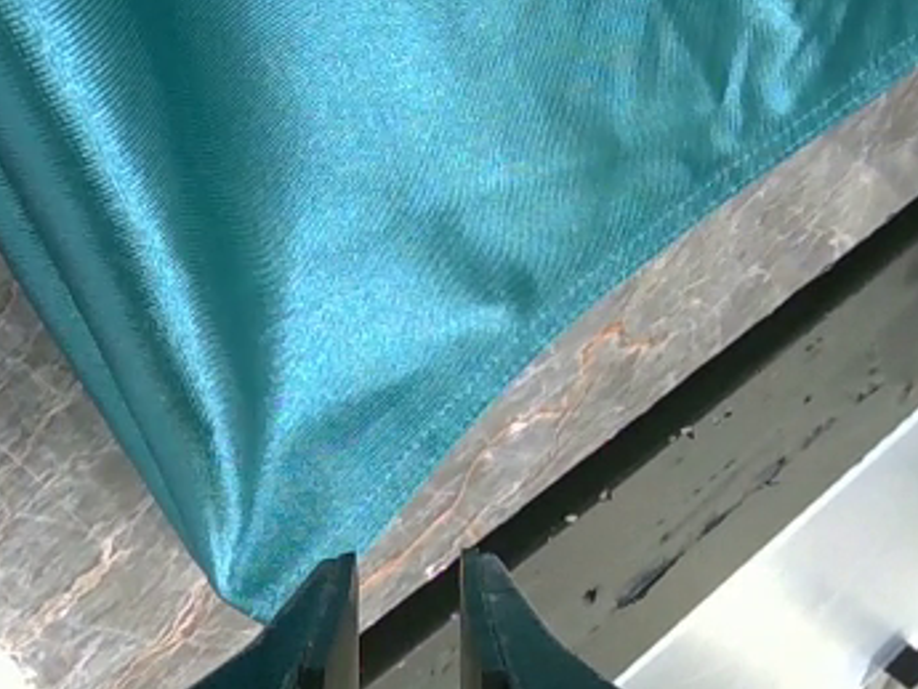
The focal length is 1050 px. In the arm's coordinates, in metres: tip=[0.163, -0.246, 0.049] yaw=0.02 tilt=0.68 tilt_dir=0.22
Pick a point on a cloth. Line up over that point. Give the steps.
Cloth: at (309, 94)
Going straight down, the gripper lands at: (275, 445)
Offset right in the picture ≈ 0.016 m
Offset up in the picture ≈ 0.053 m
Picture right, in the arm's axes = (cos(yaw), sin(yaw)) = (cos(0.02), sin(0.02)) = (1.000, 0.020)
Picture up, in the arm's axes = (-sin(yaw), cos(yaw)) = (-0.020, 1.000)
Move = offset right × picture right + offset up × picture up = 0.016 × (1.000, 0.020) + 0.053 × (-0.020, 1.000) = (0.015, 0.053) m
Goal = tip + move = (0.163, -0.246) + (0.015, 0.053) = (0.178, -0.193) m
Distance to move = √(0.015² + 0.053²) = 0.055 m
Lined up already (within 0.02 m)? 0.055 ≥ 0.02, so no
